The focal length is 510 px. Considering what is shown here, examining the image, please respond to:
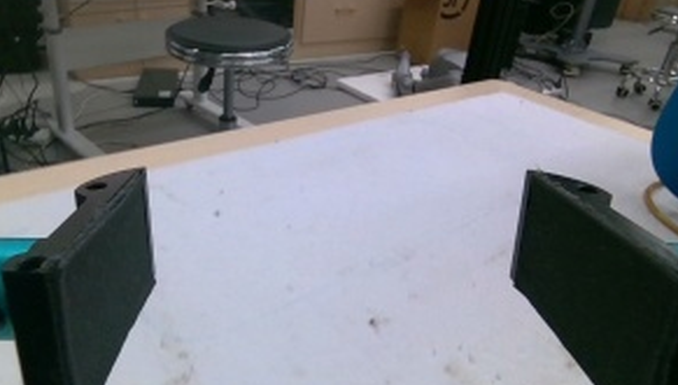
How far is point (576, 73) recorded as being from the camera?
3.392 metres

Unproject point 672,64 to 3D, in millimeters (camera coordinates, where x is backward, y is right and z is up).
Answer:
(-3195, 1967, 768)

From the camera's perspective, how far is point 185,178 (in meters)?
0.432

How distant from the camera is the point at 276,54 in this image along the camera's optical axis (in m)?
1.187

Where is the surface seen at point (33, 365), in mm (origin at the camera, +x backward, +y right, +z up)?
(-64, -41, -23)

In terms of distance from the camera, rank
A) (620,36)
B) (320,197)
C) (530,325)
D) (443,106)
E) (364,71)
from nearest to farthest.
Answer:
(530,325)
(320,197)
(443,106)
(364,71)
(620,36)

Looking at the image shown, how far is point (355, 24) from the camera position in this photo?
3155 millimetres

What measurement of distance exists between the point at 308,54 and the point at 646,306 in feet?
10.244

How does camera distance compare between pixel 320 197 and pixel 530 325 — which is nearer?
pixel 530 325

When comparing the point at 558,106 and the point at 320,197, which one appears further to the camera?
the point at 558,106

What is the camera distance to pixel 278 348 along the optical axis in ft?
0.946

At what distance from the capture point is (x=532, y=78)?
3.161 m

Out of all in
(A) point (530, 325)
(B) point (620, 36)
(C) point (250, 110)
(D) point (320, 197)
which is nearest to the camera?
(A) point (530, 325)

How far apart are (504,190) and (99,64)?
171.3 centimetres

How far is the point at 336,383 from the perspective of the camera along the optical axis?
27.3cm

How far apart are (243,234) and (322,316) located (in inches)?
3.80

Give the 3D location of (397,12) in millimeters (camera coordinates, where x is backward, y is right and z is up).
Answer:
(-3298, 368, 1166)

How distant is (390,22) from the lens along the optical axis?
3297mm

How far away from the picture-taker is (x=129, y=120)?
200.8 centimetres

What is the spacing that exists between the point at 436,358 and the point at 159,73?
2.446 metres

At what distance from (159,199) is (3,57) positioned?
8.236 feet

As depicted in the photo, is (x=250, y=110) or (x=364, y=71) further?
(x=364, y=71)

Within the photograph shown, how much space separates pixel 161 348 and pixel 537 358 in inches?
8.51
